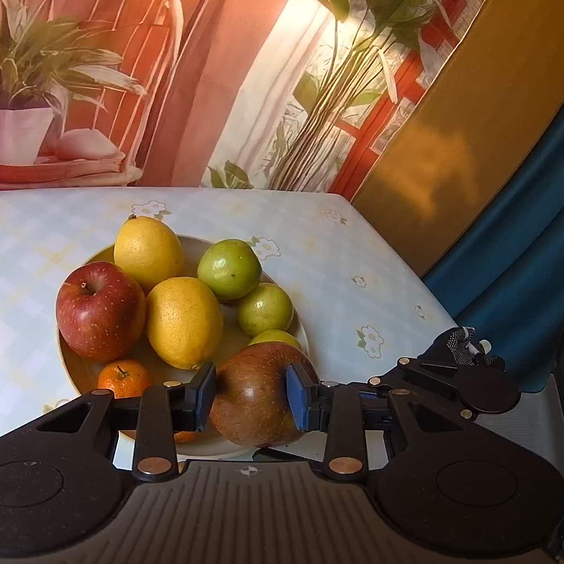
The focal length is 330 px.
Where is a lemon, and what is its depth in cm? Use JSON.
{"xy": [185, 321], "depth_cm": 20.1}
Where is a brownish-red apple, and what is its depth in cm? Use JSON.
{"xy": [256, 404], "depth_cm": 14.1}
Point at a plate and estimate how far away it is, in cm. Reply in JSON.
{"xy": [76, 373], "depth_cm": 17.6}
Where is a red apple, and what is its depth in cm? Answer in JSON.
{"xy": [100, 310], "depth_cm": 17.3}
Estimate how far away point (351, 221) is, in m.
0.533
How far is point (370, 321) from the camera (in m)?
0.369
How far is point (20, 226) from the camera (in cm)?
25.3
